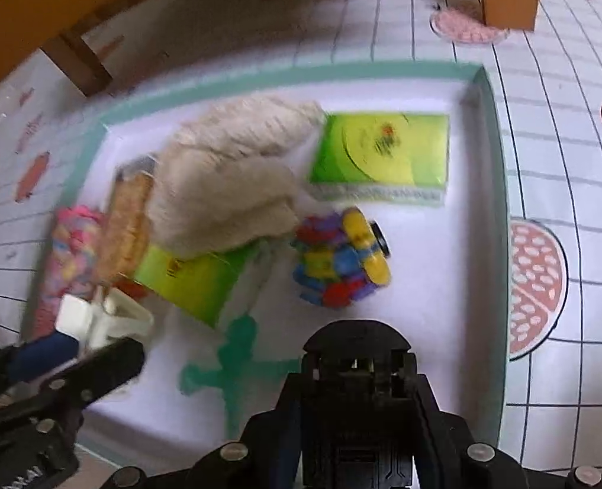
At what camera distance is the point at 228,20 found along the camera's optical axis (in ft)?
1.207

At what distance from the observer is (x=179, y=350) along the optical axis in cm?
19.8

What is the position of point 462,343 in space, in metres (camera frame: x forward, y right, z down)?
(0.145, 0.070, 0.043)

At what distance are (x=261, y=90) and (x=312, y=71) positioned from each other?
42 millimetres

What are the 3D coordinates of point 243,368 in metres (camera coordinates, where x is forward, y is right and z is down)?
(0.177, -0.030, 0.062)

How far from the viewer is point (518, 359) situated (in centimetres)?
13.6

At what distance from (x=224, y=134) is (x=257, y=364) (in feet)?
0.452

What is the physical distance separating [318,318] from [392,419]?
0.082 meters

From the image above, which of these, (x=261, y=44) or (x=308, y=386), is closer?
(x=308, y=386)

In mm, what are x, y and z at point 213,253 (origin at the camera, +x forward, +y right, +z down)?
(198, -48, 4)

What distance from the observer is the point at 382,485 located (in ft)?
0.281

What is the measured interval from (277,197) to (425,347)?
108 millimetres

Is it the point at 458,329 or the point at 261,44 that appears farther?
the point at 261,44

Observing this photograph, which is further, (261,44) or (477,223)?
(261,44)

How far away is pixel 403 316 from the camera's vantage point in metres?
0.159

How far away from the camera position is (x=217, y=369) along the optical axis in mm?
183

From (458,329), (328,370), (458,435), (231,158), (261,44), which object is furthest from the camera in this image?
(261,44)

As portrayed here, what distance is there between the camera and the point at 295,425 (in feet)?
0.294

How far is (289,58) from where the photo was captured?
280 mm

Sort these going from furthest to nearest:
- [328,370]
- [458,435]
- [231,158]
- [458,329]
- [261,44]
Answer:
[261,44], [231,158], [458,329], [328,370], [458,435]

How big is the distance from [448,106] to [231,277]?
0.163 m

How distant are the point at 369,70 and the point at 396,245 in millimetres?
118

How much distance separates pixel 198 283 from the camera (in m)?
0.195
